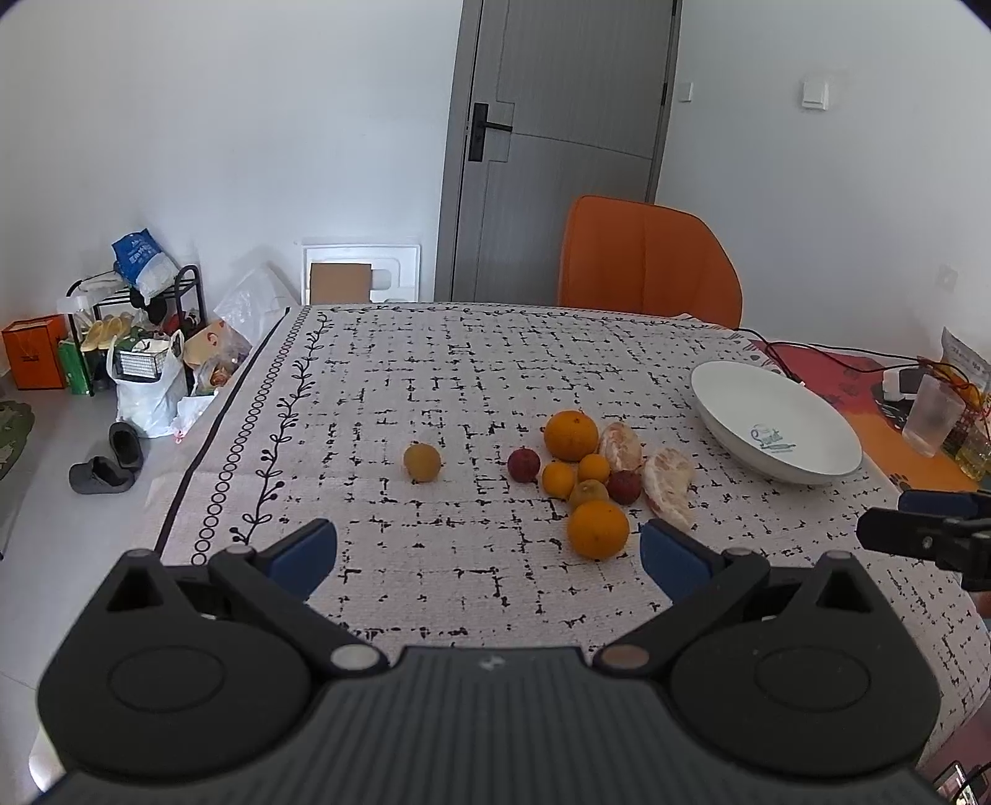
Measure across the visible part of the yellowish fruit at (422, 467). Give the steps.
Physical size ≈ 2.7 cm
Edges: (422, 443), (422, 482)
Apparent size = 482 − 443 = 39 px
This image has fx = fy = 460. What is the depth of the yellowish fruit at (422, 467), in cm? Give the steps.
Distance = focal length × physical size ÷ apparent size = 460 × 2.7 ÷ 39 = 31.8 cm
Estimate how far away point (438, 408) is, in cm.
39.1
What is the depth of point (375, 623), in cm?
21.9
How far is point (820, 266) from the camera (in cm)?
93.3
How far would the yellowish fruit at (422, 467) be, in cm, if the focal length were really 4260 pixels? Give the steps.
Distance = focal length × physical size ÷ apparent size = 4260 × 2.7 ÷ 39 = 294.9 cm
